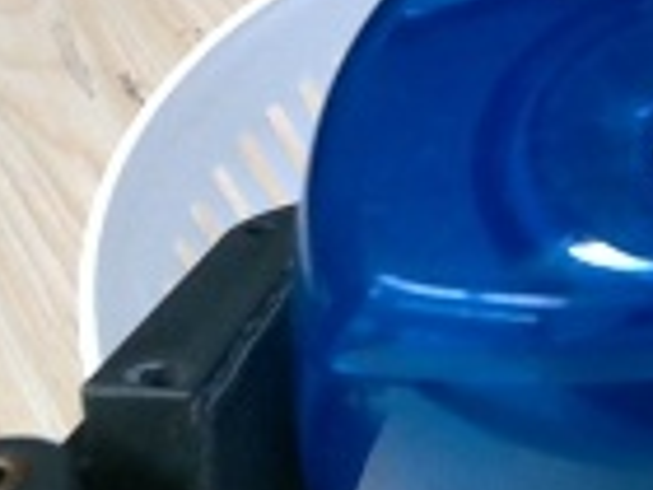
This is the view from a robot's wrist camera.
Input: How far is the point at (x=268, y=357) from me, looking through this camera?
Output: around 7.9 centimetres
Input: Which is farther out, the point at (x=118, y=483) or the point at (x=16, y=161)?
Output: the point at (x=16, y=161)
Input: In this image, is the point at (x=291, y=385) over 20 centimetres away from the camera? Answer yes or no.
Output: no
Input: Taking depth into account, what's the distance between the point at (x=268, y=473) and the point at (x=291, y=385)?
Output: around 0.7 centimetres
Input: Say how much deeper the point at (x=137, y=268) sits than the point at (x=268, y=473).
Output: around 8.4 centimetres
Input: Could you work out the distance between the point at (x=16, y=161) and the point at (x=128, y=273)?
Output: around 19.6 centimetres
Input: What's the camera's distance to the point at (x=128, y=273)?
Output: around 16.1 centimetres
